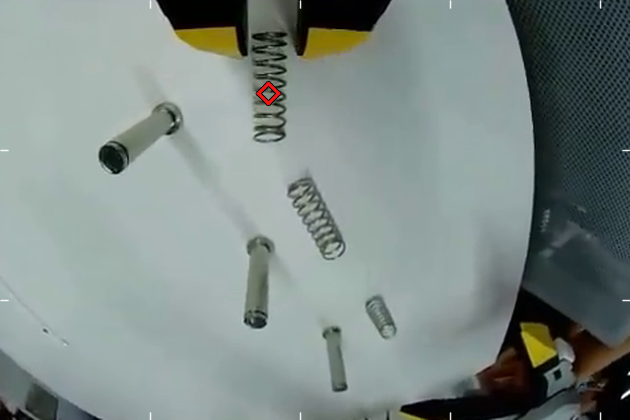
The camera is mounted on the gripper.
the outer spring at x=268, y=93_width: 1.6 cm
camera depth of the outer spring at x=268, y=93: 13.1 cm
